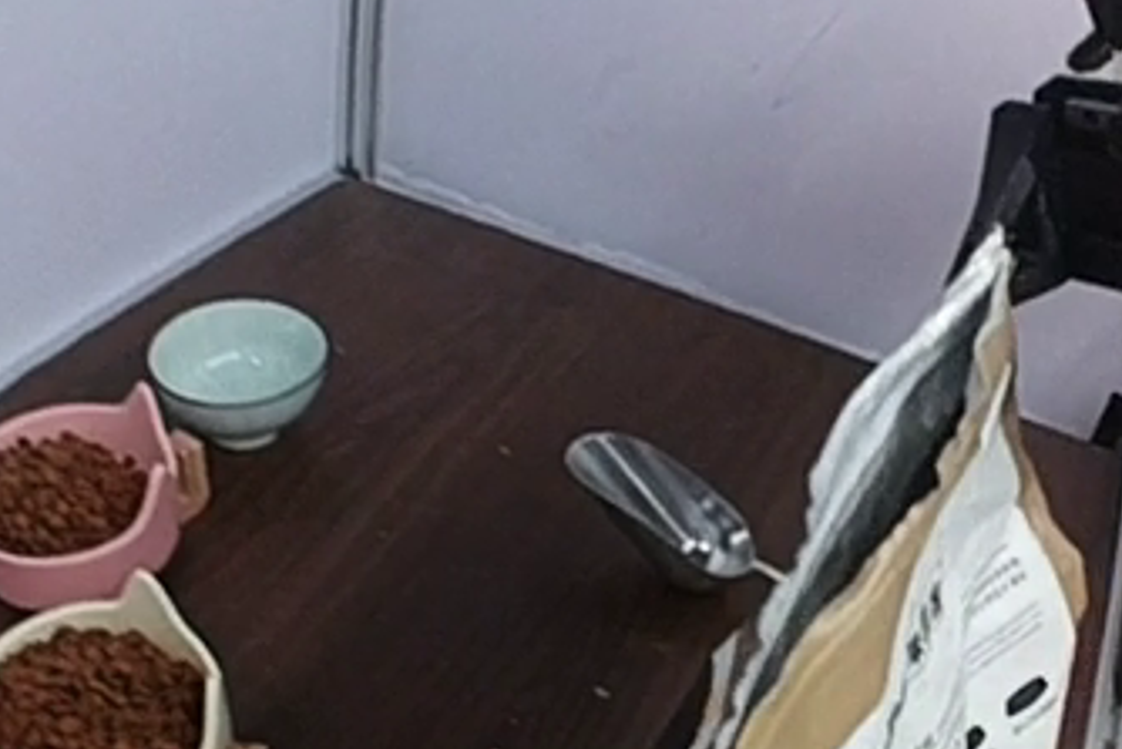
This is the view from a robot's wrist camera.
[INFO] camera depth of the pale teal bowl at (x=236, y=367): 67 cm
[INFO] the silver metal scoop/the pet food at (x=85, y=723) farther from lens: the silver metal scoop
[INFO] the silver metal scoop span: 11 cm
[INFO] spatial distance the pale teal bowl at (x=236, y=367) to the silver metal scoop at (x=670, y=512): 29 cm
